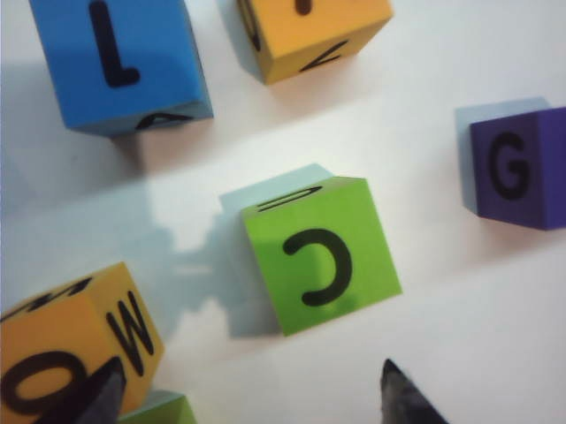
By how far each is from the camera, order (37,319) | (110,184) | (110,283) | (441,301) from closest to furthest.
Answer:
(37,319) → (110,283) → (110,184) → (441,301)

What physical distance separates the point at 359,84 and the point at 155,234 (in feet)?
0.42

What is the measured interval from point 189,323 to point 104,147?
0.314ft

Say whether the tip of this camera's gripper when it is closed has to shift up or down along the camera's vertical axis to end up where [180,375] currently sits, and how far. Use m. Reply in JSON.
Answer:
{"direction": "down", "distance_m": 0.046}

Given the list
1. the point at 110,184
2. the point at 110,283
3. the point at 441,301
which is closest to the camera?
the point at 110,283

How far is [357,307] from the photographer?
16.1 centimetres

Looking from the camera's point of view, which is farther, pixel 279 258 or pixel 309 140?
pixel 309 140

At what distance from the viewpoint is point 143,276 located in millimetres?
199

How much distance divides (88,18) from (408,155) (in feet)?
0.51

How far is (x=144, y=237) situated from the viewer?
198 millimetres

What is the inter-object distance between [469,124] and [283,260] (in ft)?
0.43

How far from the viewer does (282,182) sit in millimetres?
204

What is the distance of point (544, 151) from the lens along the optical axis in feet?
0.54

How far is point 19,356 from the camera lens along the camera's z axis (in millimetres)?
146

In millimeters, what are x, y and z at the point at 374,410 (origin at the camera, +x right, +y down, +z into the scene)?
(46, 109, 222)

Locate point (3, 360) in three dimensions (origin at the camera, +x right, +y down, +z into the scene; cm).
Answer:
(-10.4, 5.4, 14.6)

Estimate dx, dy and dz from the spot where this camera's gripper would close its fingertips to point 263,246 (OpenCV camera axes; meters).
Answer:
(-0.001, -0.025, 0.059)

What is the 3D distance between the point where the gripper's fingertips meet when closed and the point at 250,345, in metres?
0.12

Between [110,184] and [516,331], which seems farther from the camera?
[516,331]

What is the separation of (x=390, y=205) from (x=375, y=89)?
60 mm

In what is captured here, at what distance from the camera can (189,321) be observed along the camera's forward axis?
20.4 cm

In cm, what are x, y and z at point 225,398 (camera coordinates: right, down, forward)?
(-3.4, 9.7, 21.1)

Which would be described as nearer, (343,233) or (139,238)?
(343,233)

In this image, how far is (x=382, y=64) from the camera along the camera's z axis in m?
0.20

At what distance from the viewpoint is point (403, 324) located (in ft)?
0.72

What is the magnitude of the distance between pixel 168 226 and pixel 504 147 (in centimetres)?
16.5

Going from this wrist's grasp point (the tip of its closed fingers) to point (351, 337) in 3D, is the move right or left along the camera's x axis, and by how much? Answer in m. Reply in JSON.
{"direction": "right", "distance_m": 0.042}
